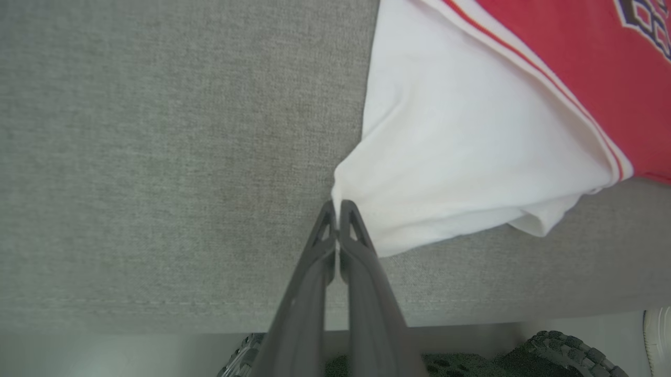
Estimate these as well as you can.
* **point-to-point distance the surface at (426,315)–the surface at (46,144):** 174 millimetres.
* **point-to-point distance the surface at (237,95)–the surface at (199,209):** 47 millimetres.
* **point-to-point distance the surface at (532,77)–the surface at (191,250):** 168 millimetres.
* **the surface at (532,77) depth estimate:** 116 millimetres.
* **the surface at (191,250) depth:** 101 millimetres.
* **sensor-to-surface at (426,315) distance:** 124 millimetres.
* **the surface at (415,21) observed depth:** 110 millimetres.
